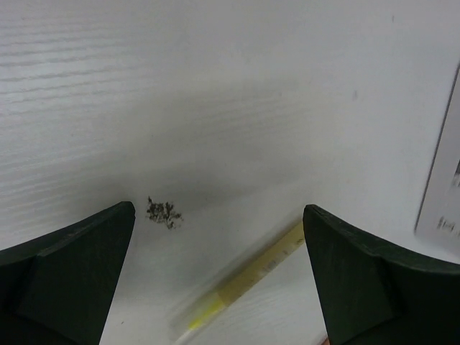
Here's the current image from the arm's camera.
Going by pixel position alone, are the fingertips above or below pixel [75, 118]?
Below
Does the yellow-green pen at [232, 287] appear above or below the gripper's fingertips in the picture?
Below
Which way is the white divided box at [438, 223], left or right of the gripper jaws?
right
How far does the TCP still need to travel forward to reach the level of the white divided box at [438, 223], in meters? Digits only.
0.020
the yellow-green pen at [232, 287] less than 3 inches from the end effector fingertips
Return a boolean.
True
